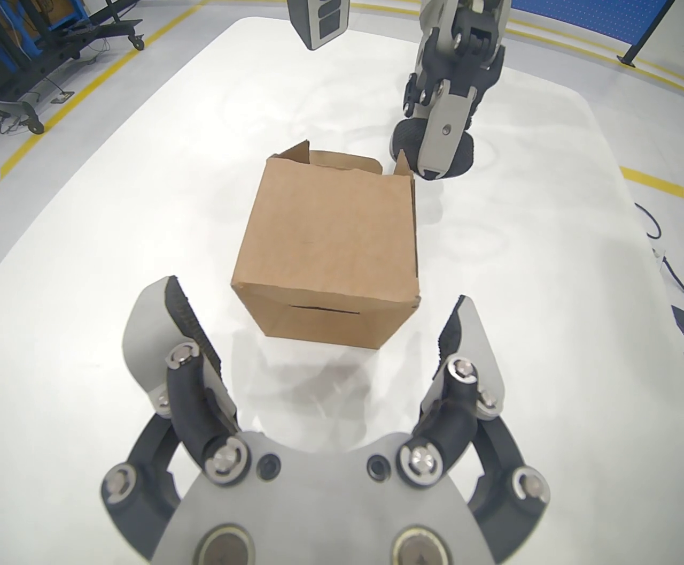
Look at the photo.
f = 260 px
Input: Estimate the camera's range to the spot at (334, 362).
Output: The depth is 17.1 cm.
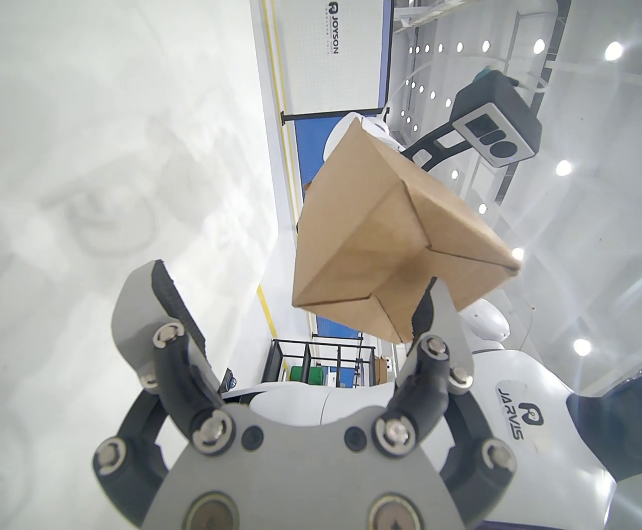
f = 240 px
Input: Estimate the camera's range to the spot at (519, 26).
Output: The depth is 331.3 cm.
